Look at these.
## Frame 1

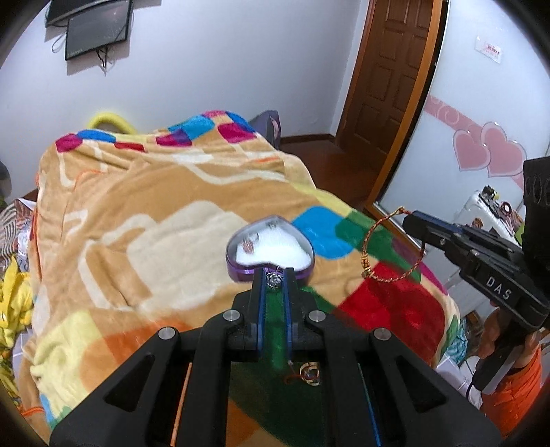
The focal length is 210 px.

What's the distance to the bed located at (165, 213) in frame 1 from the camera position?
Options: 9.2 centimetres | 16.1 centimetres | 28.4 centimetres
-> 28.4 centimetres
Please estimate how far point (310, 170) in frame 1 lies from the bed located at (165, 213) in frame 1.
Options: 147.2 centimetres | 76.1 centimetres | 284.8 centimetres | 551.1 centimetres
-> 147.2 centimetres
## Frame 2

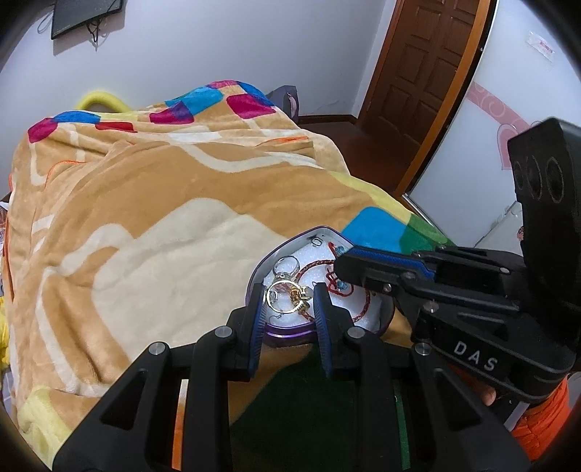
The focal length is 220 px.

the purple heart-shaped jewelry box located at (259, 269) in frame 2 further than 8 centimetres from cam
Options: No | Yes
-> Yes
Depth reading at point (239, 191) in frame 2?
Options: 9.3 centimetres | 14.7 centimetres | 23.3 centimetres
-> 23.3 centimetres
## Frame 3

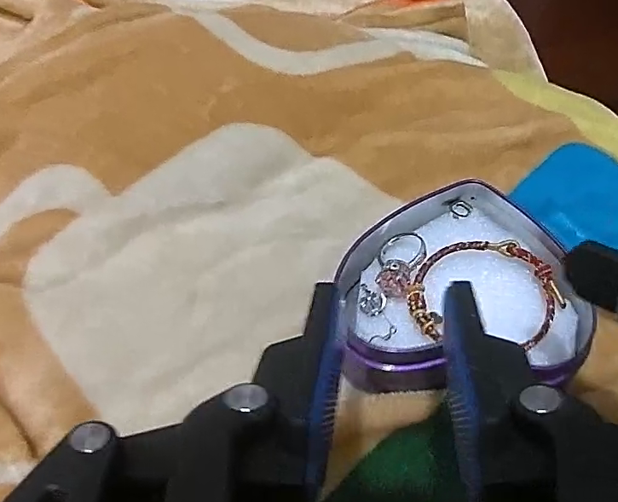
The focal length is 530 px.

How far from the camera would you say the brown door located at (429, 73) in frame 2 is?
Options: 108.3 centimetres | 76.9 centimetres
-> 108.3 centimetres
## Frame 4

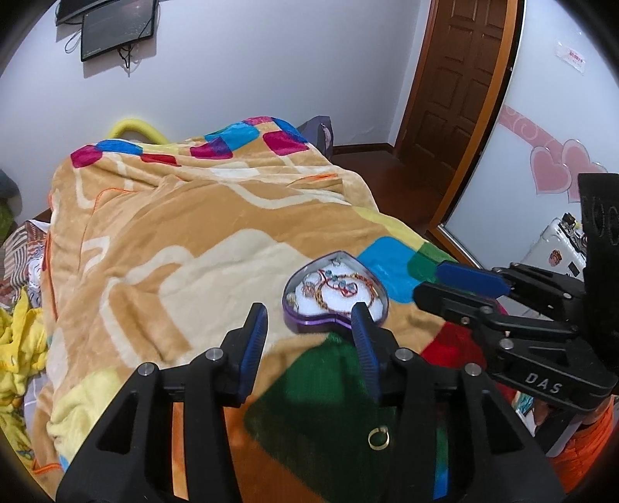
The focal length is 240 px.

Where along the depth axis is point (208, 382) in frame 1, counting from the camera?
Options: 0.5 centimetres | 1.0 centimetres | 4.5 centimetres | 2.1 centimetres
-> 4.5 centimetres
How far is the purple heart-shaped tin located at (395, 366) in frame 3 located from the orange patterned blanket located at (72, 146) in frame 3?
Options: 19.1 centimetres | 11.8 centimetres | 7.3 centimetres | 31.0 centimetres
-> 19.1 centimetres
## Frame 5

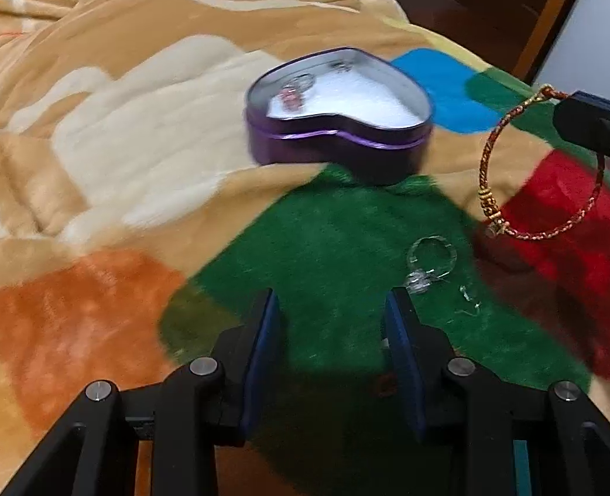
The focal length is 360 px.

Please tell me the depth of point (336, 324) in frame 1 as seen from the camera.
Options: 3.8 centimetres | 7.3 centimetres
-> 7.3 centimetres
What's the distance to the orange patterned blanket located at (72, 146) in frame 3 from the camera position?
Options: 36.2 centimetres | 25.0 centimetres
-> 25.0 centimetres
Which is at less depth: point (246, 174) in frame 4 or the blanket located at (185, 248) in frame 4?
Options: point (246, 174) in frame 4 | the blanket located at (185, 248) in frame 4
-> the blanket located at (185, 248) in frame 4
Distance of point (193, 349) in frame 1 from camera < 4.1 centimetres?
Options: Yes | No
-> No
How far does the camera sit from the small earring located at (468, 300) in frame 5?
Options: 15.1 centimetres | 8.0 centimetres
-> 15.1 centimetres
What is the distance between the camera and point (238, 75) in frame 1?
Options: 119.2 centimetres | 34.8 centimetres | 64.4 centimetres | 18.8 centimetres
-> 119.2 centimetres
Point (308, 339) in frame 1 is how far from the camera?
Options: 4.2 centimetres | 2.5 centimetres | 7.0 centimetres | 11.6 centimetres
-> 7.0 centimetres
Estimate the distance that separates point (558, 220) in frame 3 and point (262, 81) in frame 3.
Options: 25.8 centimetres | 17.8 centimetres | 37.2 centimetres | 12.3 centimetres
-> 17.8 centimetres
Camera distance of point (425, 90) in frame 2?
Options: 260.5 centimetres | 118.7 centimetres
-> 118.7 centimetres
